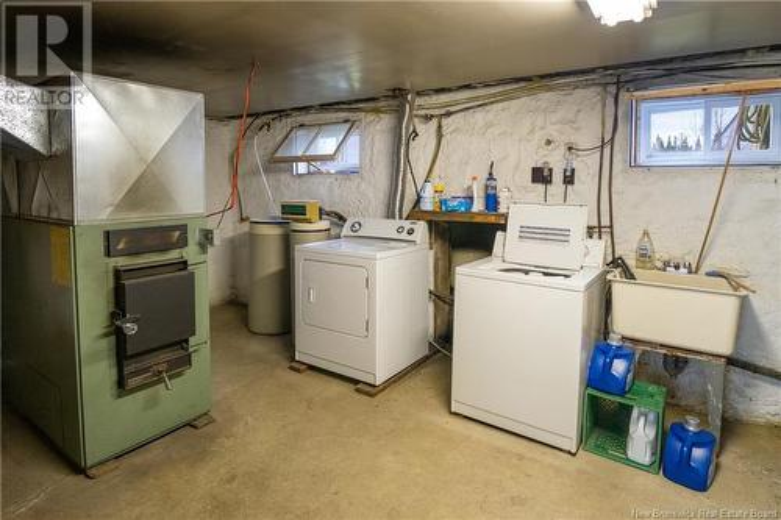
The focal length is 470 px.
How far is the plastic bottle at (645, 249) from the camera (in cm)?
270.5
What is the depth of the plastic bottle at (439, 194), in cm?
338.9
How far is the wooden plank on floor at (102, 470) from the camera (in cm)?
206.2
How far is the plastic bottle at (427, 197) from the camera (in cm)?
338.9
